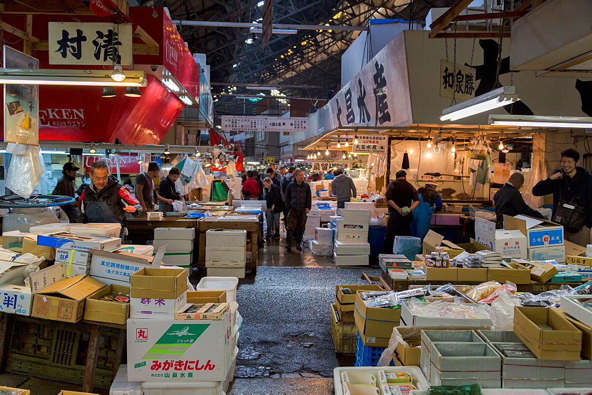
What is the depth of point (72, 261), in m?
3.69
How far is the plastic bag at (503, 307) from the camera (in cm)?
311.7
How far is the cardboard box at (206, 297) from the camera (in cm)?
387.1
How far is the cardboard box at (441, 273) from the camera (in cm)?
462.5
